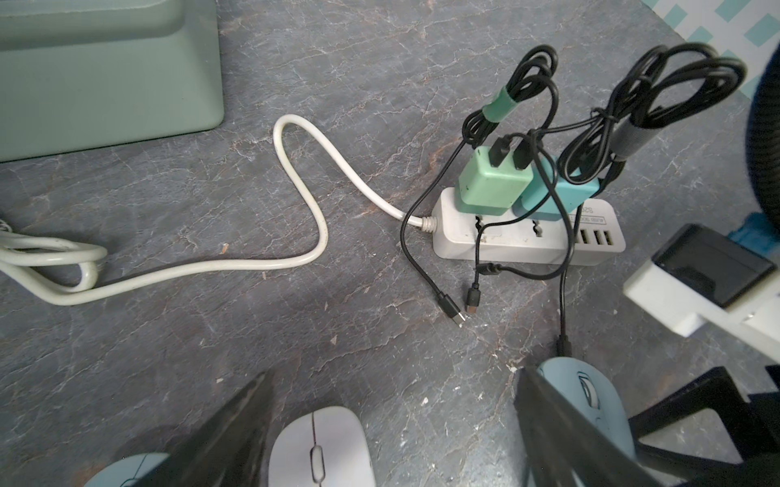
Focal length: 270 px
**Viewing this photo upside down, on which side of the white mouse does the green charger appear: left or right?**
Left

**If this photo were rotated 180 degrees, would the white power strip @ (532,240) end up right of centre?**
No

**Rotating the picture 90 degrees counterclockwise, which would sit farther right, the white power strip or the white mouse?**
The white mouse

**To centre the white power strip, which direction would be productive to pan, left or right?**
Right

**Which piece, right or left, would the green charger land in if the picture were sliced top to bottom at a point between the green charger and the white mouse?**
Right

